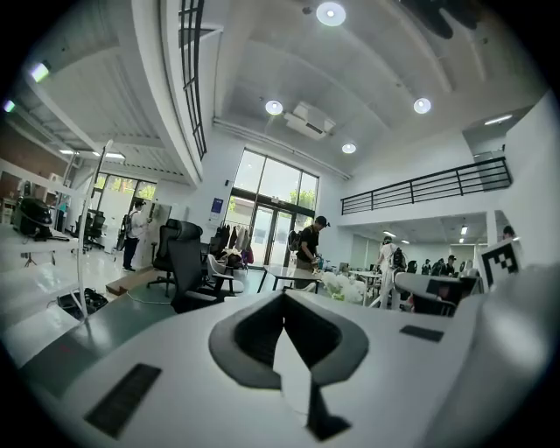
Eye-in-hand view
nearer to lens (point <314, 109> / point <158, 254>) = point <158, 254>
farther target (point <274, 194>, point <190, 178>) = point <274, 194>
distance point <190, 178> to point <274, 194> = 2.89 m
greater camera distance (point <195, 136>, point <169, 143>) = point <195, 136>
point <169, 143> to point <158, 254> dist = 1.86 m
